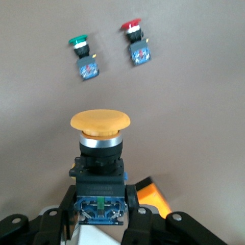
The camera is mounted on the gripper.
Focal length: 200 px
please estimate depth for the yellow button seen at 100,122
13.2 centimetres.
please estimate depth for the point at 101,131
12.8 centimetres.
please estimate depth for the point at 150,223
10.5 centimetres.
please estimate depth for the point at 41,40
38.2 centimetres.
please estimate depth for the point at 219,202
52.5 centimetres.
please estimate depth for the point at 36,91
41.2 centimetres.
